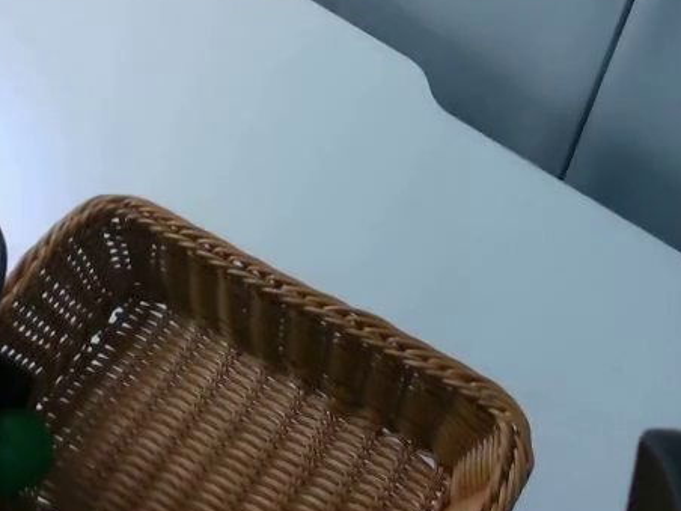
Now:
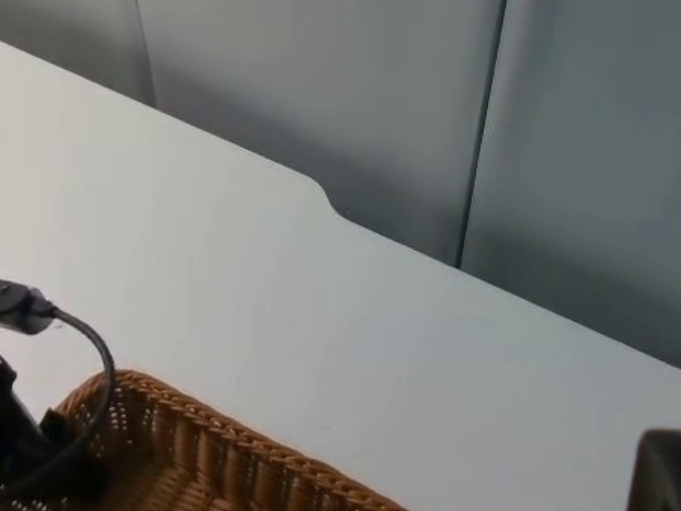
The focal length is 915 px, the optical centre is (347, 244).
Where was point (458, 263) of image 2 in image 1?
[563, 175]
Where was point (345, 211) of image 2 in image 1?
[447, 103]
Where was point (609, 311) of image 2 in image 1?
out of view
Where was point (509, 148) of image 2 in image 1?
[653, 53]
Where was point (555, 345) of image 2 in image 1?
[668, 284]
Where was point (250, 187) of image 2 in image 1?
[346, 65]
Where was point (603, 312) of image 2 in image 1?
out of view
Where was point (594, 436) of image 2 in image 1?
out of view
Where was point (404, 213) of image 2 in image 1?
[513, 111]
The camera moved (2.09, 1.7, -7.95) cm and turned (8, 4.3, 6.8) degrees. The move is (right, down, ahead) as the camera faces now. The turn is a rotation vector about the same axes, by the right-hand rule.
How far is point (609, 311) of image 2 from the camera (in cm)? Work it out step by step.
Same point in image 1: out of view, so can't triangulate
Depth by eye: about 87.4 cm
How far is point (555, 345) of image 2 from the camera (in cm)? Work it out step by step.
Same point in image 1: (668, 284)
Lens distortion: small
Corrected for the turn = (668, 284) rotated by (-8, -4.3, -6.8) degrees = (606, 377)
Parallax in x = 606 - 555 = 51 px
Pixels from centre = 606 - 347 = 259 px
Depth = (focal length * move right - pixels from centre * move ahead) / parallax = (915 * 2.09 - 259 * (-7.95)) / 51 = (1912.35 - (-2059.05)) / 51 = 3971.4 / 51 = 77.9 cm
